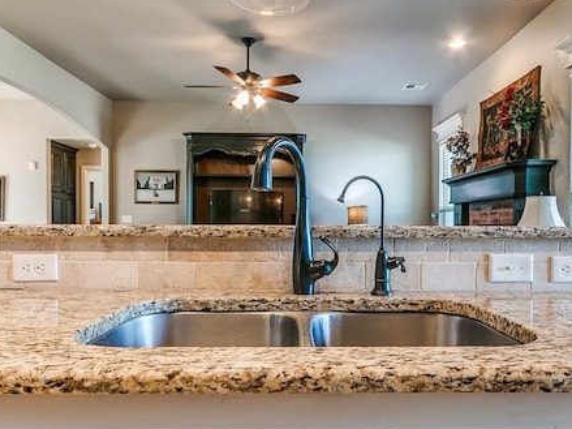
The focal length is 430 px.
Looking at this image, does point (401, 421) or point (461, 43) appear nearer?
point (401, 421)

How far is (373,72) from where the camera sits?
14.2ft

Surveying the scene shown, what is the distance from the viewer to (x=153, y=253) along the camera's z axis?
121 centimetres

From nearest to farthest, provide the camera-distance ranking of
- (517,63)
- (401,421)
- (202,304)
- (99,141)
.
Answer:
(401,421)
(202,304)
(517,63)
(99,141)

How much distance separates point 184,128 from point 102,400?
5.29 metres

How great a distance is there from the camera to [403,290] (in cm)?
116

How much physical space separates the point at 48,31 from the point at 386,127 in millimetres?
3676

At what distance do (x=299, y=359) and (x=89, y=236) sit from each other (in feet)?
2.78

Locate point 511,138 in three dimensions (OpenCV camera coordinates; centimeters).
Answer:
(166, -55, 309)

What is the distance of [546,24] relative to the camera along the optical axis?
2880 millimetres

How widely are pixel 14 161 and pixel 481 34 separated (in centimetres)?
524

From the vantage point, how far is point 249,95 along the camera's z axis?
377 cm

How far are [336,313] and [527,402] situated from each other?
0.57 metres

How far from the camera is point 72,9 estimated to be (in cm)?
327

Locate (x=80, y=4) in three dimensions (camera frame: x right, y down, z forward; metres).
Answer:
(-1.43, -1.46, 3.19)

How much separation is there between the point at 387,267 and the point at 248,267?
14.9 inches

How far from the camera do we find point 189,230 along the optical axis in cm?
118

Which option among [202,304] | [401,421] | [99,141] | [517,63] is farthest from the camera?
[99,141]

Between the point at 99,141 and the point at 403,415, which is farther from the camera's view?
the point at 99,141

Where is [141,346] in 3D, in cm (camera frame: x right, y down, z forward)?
(-32, 30, 100)

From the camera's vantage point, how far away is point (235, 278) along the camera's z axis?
3.94ft

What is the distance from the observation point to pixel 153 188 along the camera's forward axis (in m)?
5.54

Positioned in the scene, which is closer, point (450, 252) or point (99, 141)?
point (450, 252)
